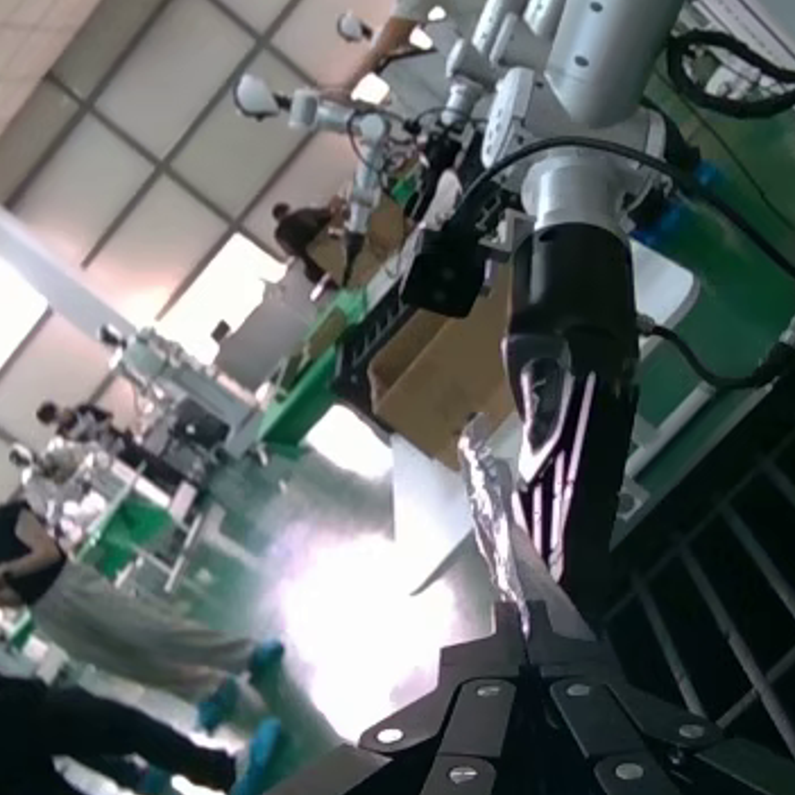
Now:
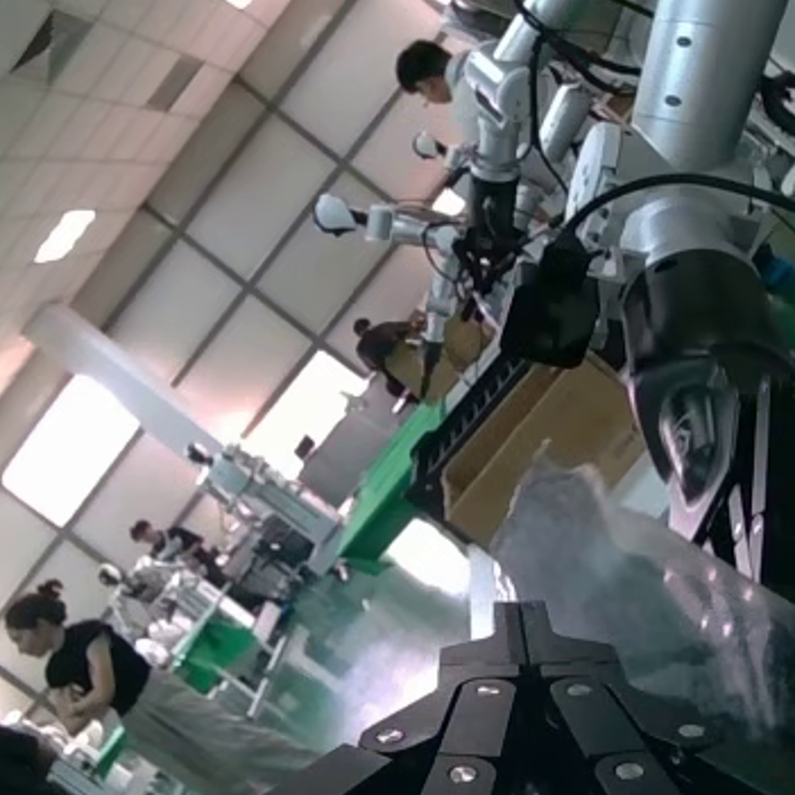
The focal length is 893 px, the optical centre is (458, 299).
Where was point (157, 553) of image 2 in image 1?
[69, 432]
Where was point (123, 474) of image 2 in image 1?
[31, 354]
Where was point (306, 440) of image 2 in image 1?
[222, 325]
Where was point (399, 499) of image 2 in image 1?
[322, 389]
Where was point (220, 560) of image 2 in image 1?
[135, 440]
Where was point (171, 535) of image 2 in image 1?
[82, 412]
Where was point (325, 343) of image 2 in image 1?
[241, 226]
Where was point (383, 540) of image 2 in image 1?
[303, 426]
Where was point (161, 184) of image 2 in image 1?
[67, 53]
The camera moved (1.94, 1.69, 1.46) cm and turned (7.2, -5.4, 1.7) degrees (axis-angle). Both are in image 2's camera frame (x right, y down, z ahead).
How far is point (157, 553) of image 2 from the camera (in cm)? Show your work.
Same point in image 1: (69, 432)
Lens distortion: small
Corrected for the turn = (69, 432) rotated by (-7.2, 5.4, -1.7) degrees = (162, 553)
Shift in x = 162 - 157 = 5 px, too small to triangulate
Depth by eye ≈ 659.0 cm
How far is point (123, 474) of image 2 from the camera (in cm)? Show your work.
Same point in image 1: (31, 354)
Lens distortion: small
Corrected for the turn = (31, 354) rotated by (-7.2, 5.4, -1.7) degrees = (128, 475)
Shift in x = 128 - 123 = 5 px, too small to triangulate
Depth by eye ≈ 708.8 cm
